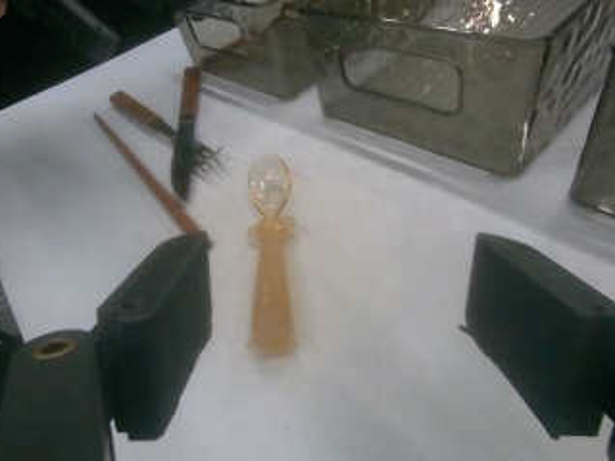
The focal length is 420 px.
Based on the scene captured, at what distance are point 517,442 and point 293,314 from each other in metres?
0.102

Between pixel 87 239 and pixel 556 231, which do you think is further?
pixel 87 239

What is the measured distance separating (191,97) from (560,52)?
28.1 centimetres

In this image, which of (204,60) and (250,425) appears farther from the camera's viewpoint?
(204,60)

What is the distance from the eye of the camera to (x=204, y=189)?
0.923ft

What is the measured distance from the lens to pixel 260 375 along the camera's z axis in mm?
180

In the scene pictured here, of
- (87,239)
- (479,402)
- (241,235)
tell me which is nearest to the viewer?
(479,402)

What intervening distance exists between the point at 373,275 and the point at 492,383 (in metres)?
0.070

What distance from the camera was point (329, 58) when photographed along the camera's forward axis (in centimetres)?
27.0

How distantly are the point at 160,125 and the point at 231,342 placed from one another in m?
0.222

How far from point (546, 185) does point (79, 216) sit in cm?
29.4

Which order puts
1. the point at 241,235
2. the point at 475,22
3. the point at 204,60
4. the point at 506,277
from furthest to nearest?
1. the point at 204,60
2. the point at 475,22
3. the point at 241,235
4. the point at 506,277

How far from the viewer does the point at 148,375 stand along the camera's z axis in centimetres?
6.7

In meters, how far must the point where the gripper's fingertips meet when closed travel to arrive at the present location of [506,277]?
0.043

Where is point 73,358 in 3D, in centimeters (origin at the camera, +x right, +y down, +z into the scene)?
(-3.5, 1.9, 6.1)

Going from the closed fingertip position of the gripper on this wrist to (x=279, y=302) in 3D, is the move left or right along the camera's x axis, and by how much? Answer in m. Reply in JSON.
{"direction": "left", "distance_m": 0.020}

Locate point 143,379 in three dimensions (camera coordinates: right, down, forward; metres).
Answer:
(-0.026, 0.024, 0.067)

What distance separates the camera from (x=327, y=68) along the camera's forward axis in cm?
27.6

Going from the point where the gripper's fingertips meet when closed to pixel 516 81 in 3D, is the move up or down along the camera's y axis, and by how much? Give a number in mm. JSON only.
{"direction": "up", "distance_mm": 75}

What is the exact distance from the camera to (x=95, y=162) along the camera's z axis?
33.5cm

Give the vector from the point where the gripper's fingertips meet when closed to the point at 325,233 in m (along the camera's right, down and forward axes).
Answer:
(0.003, -0.005, 0.119)

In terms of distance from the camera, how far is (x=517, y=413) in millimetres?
151

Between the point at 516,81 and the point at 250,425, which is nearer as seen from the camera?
the point at 250,425

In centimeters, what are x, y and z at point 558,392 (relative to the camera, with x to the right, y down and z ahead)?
(4.3, 2.8, 7.1)

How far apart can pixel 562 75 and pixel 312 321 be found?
0.567 ft

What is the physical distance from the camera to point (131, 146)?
0.342m

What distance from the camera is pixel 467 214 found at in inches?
8.69
